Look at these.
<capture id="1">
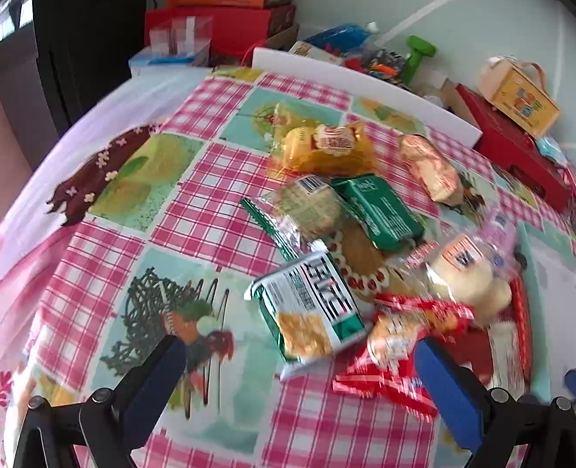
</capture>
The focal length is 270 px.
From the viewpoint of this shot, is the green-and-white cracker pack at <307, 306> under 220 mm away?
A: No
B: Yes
B: Yes
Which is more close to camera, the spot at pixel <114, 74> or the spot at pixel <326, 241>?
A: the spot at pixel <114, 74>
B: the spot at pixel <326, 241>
B: the spot at pixel <326, 241>
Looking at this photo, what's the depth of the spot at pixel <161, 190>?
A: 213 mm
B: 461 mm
A: 213 mm
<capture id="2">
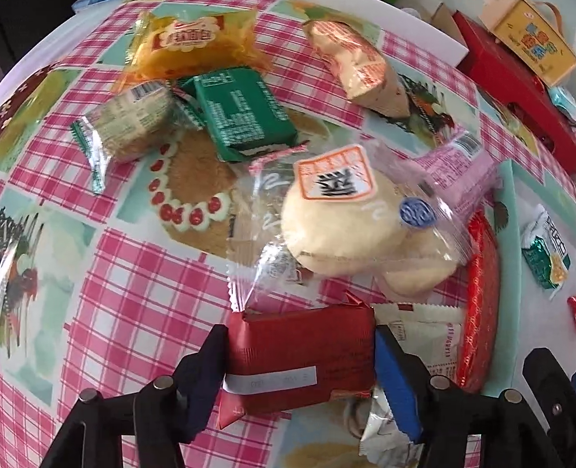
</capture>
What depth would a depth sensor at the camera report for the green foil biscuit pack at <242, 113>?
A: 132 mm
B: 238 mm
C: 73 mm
A: 132 mm
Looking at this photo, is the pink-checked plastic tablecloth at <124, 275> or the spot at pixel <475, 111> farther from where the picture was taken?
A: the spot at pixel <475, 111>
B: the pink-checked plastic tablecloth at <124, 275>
A: the spot at pixel <475, 111>
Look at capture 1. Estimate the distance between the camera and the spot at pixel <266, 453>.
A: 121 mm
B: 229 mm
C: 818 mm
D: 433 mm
A: 121 mm
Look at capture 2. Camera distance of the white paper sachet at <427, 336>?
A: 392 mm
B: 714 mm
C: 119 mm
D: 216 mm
C: 119 mm
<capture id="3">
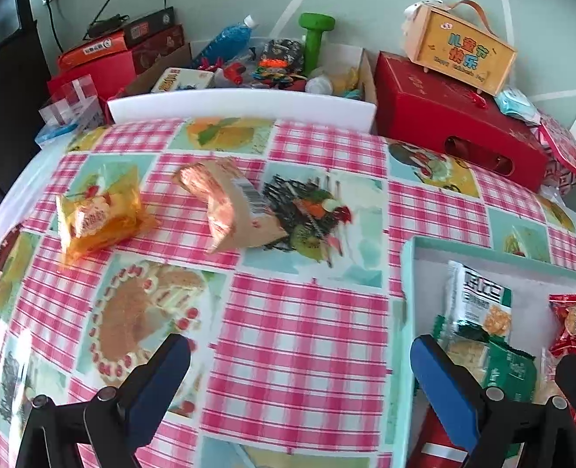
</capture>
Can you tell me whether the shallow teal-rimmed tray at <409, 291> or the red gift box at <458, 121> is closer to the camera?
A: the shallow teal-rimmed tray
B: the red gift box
A: the shallow teal-rimmed tray
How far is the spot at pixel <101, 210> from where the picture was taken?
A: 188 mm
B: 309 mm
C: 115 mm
A: 188 mm
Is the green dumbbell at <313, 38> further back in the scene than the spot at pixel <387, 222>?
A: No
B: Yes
B: Yes
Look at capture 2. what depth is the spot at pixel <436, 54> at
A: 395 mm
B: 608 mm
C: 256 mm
C: 256 mm
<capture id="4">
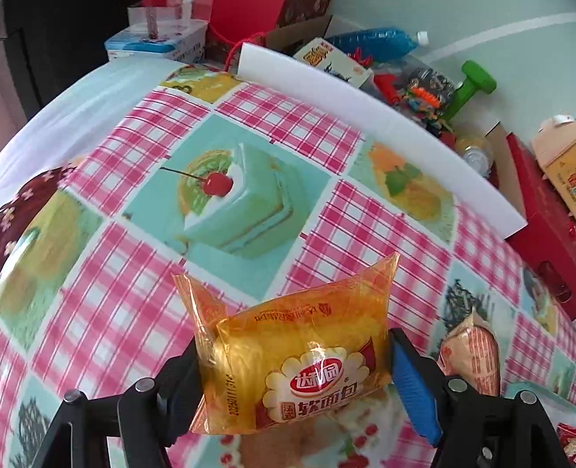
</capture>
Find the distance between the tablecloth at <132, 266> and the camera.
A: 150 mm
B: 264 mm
A: 150 mm
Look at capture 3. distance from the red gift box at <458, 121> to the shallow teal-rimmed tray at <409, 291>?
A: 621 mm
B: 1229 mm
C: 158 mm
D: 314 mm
D: 314 mm
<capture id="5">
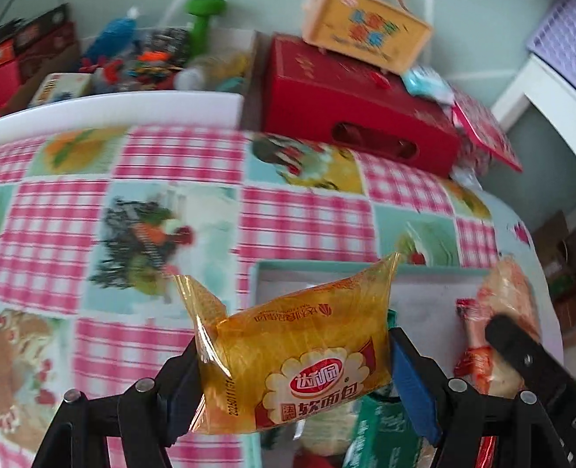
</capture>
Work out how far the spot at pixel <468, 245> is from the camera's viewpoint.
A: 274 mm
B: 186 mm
A: 274 mm
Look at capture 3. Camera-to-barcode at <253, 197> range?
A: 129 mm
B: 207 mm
B: 207 mm
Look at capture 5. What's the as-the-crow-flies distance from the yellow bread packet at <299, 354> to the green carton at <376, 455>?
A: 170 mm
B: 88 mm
B: 88 mm
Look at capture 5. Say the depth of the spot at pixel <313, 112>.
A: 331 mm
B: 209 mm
A: 331 mm
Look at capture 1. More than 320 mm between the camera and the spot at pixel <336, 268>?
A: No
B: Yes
A: No
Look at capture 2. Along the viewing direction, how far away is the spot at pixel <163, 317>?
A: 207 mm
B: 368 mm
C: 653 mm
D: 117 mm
D: 117 mm
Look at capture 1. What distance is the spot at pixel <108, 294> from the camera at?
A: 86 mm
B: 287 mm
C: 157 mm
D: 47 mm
C: 157 mm
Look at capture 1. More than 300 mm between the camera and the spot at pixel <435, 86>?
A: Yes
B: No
A: Yes
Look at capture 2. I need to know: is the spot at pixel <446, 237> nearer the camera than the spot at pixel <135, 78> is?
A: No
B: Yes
B: Yes
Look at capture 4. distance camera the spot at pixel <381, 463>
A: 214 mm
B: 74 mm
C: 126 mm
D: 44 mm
C: 126 mm
